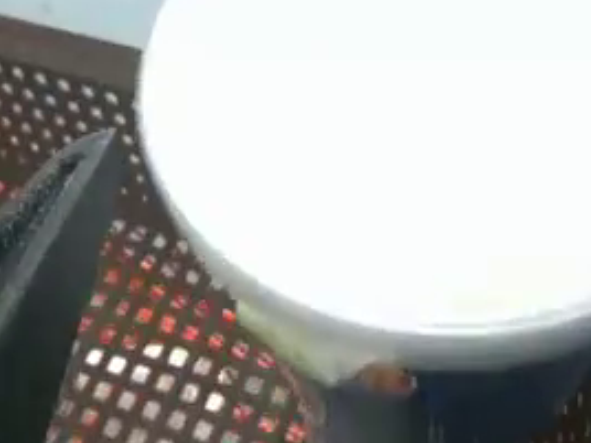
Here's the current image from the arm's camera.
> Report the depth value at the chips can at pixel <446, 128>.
The chips can at pixel <446, 128> lies at roughly 9.2 cm from the camera.
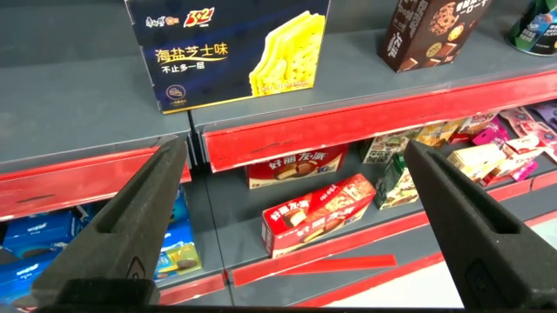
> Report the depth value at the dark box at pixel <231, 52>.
The dark box at pixel <231, 52> lies at roughly 26.3 cm from the camera.
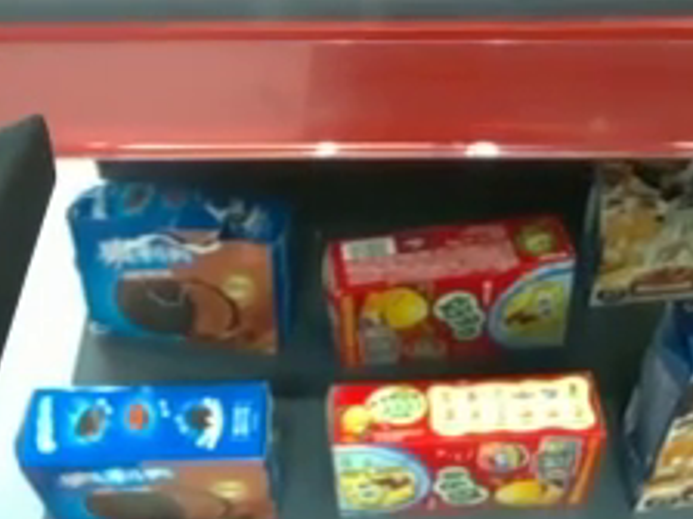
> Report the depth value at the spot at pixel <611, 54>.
The spot at pixel <611, 54> lies at roughly 27.6 cm from the camera.
